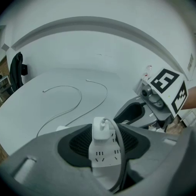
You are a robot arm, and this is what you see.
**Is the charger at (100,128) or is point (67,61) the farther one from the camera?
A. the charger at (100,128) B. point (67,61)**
B

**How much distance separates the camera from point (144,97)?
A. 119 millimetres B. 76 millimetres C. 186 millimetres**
A

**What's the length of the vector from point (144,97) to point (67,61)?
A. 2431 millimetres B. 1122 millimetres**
B

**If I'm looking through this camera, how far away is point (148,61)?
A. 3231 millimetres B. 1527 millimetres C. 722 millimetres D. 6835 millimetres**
C

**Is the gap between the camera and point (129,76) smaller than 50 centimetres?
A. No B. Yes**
A

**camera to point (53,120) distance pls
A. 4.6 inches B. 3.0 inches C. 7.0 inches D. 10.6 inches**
C

